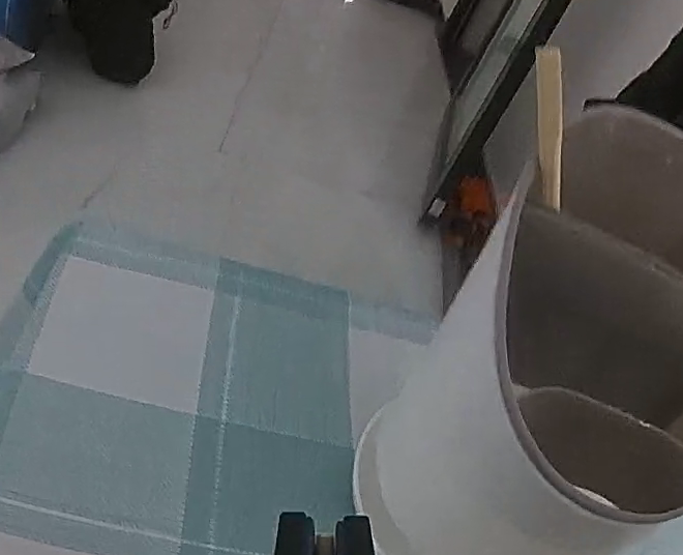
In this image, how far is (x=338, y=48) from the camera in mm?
1733

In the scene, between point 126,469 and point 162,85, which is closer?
point 126,469

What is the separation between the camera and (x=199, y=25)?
154.4 cm

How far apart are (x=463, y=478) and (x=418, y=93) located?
1.615m

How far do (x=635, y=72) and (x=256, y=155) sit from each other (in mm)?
688

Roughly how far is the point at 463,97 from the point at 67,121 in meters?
0.878

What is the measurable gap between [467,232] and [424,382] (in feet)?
3.132

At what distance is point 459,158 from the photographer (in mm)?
1077

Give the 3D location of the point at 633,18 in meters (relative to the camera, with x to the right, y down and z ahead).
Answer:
(0.451, -0.419, 0.867)

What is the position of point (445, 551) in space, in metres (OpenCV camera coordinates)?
(0.037, 0.094, 0.205)

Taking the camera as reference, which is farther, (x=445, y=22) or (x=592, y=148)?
(x=445, y=22)

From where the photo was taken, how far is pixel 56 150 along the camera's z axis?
39.29 inches

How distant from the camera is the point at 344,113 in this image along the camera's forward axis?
1442 millimetres

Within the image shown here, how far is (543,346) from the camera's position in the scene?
0.712 ft

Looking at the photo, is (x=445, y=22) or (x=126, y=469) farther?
(x=445, y=22)

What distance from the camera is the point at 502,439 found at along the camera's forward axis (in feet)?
0.558

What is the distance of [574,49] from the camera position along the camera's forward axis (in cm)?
102.0
